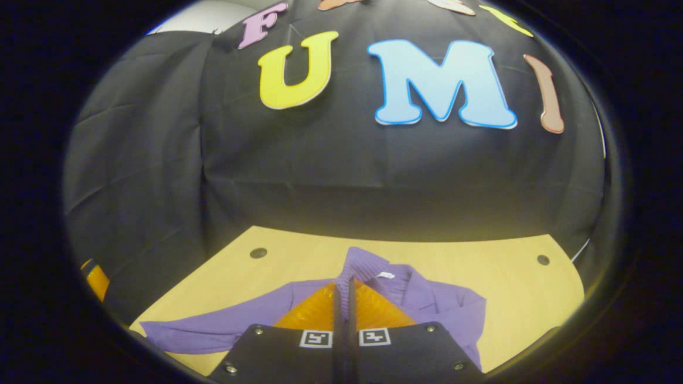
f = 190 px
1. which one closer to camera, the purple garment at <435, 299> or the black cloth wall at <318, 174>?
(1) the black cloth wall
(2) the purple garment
(2)
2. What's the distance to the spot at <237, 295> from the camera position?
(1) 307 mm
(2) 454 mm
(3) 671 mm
(1)
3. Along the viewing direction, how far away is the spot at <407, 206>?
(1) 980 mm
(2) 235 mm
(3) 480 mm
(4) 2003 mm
(3)
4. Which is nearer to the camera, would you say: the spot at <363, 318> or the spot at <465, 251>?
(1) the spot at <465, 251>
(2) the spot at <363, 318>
(2)
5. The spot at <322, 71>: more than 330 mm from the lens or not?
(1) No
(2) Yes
(2)
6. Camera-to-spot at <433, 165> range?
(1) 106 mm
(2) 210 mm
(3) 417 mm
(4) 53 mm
(3)
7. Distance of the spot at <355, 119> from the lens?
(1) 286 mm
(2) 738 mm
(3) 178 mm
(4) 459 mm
(4)
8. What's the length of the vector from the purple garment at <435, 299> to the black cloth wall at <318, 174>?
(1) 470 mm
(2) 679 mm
(1)
